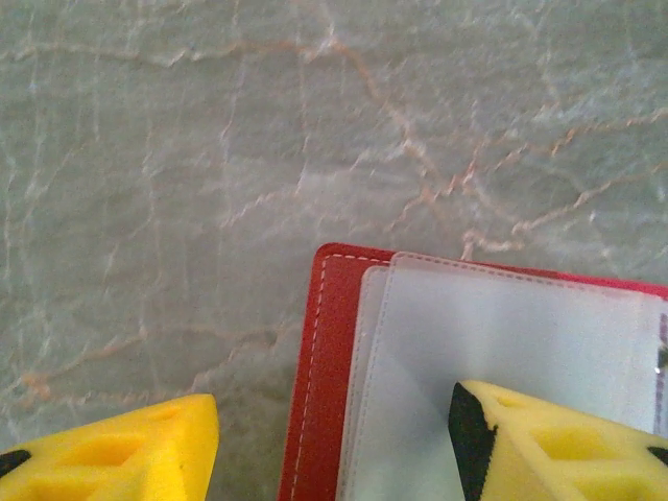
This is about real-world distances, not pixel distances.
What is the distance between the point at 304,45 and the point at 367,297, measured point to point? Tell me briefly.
Roughly 0.072 m.
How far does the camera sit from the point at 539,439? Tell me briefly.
Estimated at 0.069 m.
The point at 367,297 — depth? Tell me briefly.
Close to 0.101 m.
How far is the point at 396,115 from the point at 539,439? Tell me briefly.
Estimated: 0.080 m.
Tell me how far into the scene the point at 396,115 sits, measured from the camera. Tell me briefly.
0.108 m.
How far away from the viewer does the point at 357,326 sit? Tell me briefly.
Close to 0.101 m.
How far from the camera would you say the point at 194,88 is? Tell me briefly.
0.116 m from the camera.
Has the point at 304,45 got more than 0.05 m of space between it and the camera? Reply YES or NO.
YES
